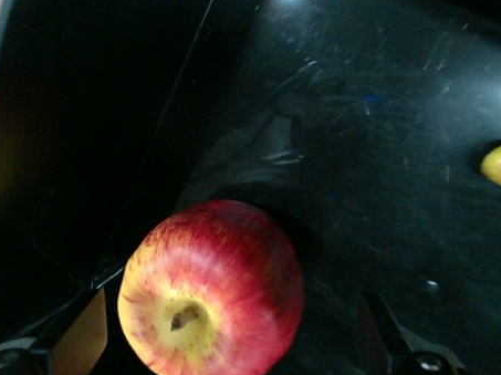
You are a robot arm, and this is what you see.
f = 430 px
measured depth of the apple @ (211, 297):
14.8cm.
gripper opening for the apple @ (211, 297):
7.3cm.
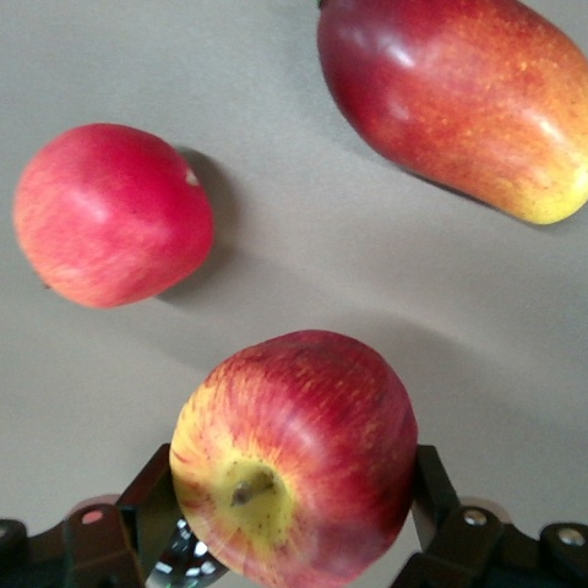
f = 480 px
measured depth of the apple @ (293, 472):
12.2cm.
gripper opening for the plain red fruit @ (113, 213):
7.4cm.
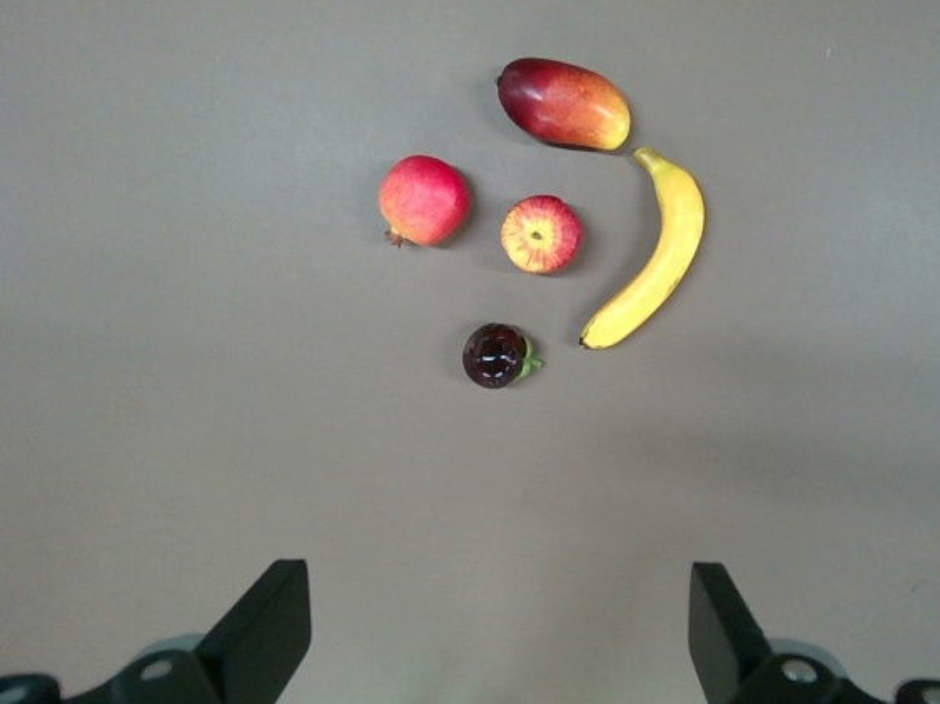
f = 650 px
measured depth of the apple @ (541, 234):
56.1cm.
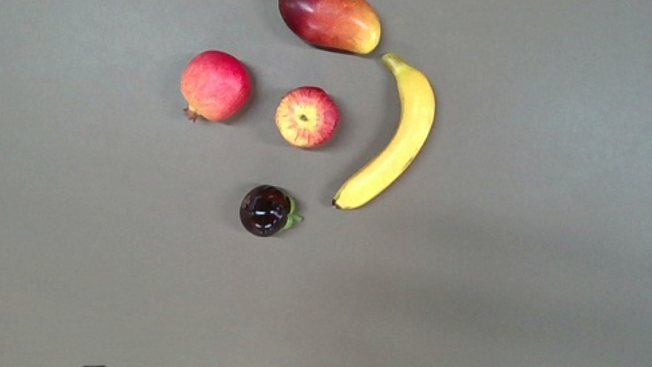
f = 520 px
measured depth of the banana @ (395, 138):
60.0cm.
